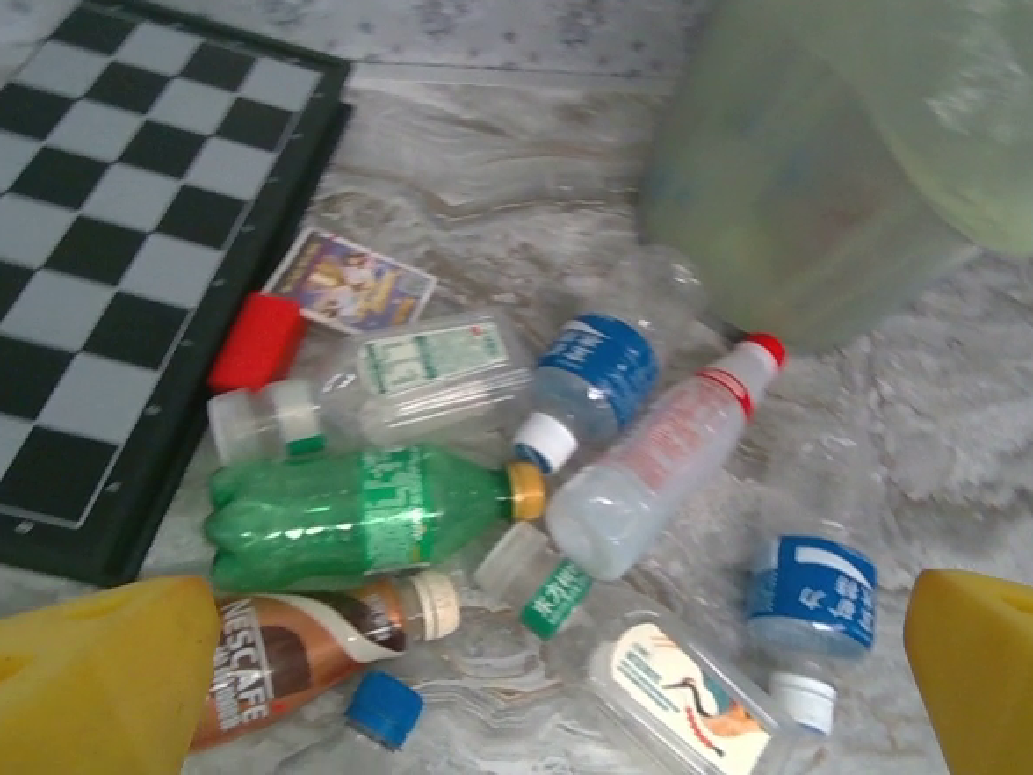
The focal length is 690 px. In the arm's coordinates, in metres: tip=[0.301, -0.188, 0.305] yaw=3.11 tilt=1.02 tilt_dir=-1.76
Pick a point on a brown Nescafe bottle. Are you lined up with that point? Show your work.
Brown Nescafe bottle: at (287, 644)
Going straight down, the gripper lands at: (418, 727)
Offset right in the image ≈ -0.059 m
Offset up in the image ≈ 0.029 m
Image right, in the arm's axes = (cos(yaw), sin(yaw)) = (cos(3.11), sin(3.11)) = (-1.000, 0.032)
Image up, in the arm's axes = (-sin(yaw), cos(yaw)) = (-0.032, -1.000)
Move = offset right · image right + offset up · image up = -0.059 · (-1.000, 0.032) + 0.029 · (-0.032, -1.000) = (0.058, -0.031) m
Target = tip + move = (0.301, -0.188) + (0.058, -0.031) = (0.359, -0.219) m
Length of the move = √(0.058² + (-0.031)²) = 0.066 m
Lined up (within 0.02 m)? 0.066 ≥ 0.02, so no
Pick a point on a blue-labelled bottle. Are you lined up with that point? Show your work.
Blue-labelled bottle: at (603, 362)
Going straight down, the gripper lands at: (418, 727)
Offset right in the image ≈ 0.080 m
Offset up in the image ≈ 0.177 m
Image right, in the arm's axes = (cos(yaw), sin(yaw)) = (cos(3.11), sin(3.11)) = (-1.000, 0.032)
Image up, in the arm's axes = (-sin(yaw), cos(yaw)) = (-0.032, -1.000)
Move = offset right · image right + offset up · image up = 0.080 · (-1.000, 0.032) + 0.177 · (-0.032, -1.000) = (-0.086, -0.174) m
Target = tip + move = (0.301, -0.188) + (-0.086, -0.174) = (0.215, -0.362) m
Length of the move = √((-0.086)² + (-0.174)²) = 0.194 m
Lined up (within 0.02 m)? 0.194 ≥ 0.02, so no
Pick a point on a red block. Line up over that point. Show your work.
Red block: at (264, 340)
Going straight down, the gripper lands at: (418, 727)
Offset right in the image ≈ -0.102 m
Offset up in the image ≈ 0.186 m
Image right, in the arm's axes = (cos(yaw), sin(yaw)) = (cos(3.11), sin(3.11)) = (-1.000, 0.032)
Image up, in the arm's axes = (-sin(yaw), cos(yaw)) = (-0.032, -1.000)
Move = offset right · image right + offset up · image up = -0.102 · (-1.000, 0.032) + 0.186 · (-0.032, -1.000) = (0.096, -0.189) m
Target = tip + move = (0.301, -0.188) + (0.096, -0.189) = (0.397, -0.377) m
Length of the move = √(0.096² + (-0.189)²) = 0.212 m
Lined up to begin with (within 0.02 m)? 0.212 ≥ 0.02, so no
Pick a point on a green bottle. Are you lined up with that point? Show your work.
Green bottle: at (353, 515)
Going straight down, the gripper lands at: (418, 727)
Offset right in the image ≈ -0.040 m
Offset up in the image ≈ 0.084 m
Image right, in the arm's axes = (cos(yaw), sin(yaw)) = (cos(3.11), sin(3.11)) = (-1.000, 0.032)
Image up, in the arm's axes = (-sin(yaw), cos(yaw)) = (-0.032, -1.000)
Move = offset right · image right + offset up · image up = -0.040 · (-1.000, 0.032) + 0.084 · (-0.032, -1.000) = (0.037, -0.085) m
Target = tip + move = (0.301, -0.188) + (0.037, -0.085) = (0.338, -0.273) m
Length of the move = √(0.037² + (-0.085)²) = 0.093 m
Lined up (within 0.02 m)? 0.093 ≥ 0.02, so no
